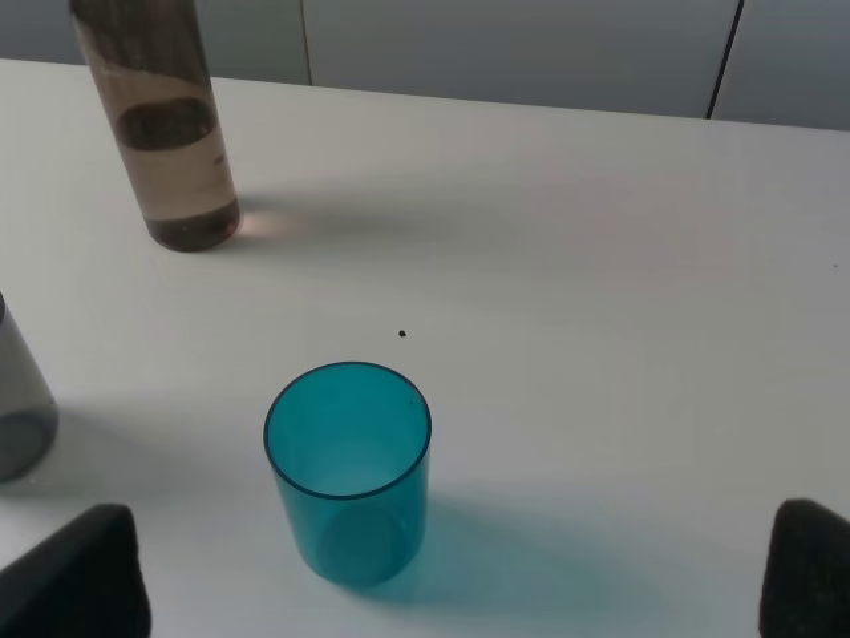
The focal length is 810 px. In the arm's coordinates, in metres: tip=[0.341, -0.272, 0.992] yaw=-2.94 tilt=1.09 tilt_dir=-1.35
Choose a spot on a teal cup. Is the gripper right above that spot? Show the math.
Teal cup: at (351, 471)
Where the gripper would land: below the image
Error right in the image ≈ -0.039 m
Error up in the image ≈ 0.152 m
Image right, in the arm's axes = (cos(yaw), sin(yaw)) = (cos(-2.94), sin(-2.94)) = (-0.980, -0.200)
Image up, in the arm's axes = (-sin(yaw), cos(yaw)) = (0.200, -0.980)
Move = error right * image right + error up * image up = -0.039 * (-0.980, -0.200) + 0.152 * (0.200, -0.980) = (0.069, -0.141) m
Goal = tip + move = (0.341, -0.272) + (0.069, -0.141) = (0.410, -0.413) m
Length of the move = sqrt(0.069^2 + (-0.141)^2) = 0.157 m
Lined up (within 0.02 m)? 0.157 >= 0.02, so no
